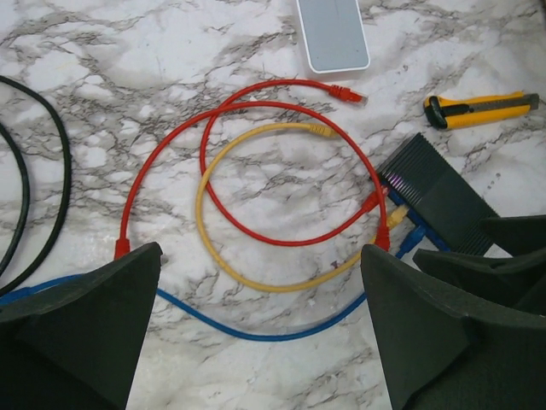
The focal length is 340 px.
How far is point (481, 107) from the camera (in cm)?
38.1
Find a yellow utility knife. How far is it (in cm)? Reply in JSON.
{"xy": [446, 114], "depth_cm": 36.9}
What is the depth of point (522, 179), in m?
0.394
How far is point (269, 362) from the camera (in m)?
0.331
